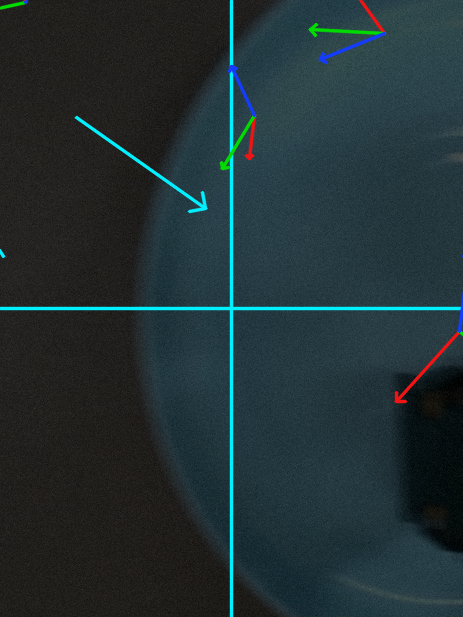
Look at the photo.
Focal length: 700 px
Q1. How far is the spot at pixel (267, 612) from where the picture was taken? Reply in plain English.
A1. Its depth is about 18.3 cm.

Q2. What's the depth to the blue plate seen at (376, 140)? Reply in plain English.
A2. About 18.2 cm.

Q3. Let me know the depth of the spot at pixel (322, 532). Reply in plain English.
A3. Close to 18.0 cm.

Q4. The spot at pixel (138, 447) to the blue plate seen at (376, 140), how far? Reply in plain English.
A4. Just about 10.0 cm.

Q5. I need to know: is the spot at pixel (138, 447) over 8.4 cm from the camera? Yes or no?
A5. Yes.

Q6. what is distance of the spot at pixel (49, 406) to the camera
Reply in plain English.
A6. Roughly 17.6 cm from the viewpoint.

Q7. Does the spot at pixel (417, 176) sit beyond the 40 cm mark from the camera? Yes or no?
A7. No.

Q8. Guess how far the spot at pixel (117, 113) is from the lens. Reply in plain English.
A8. Maybe 17.9 cm.

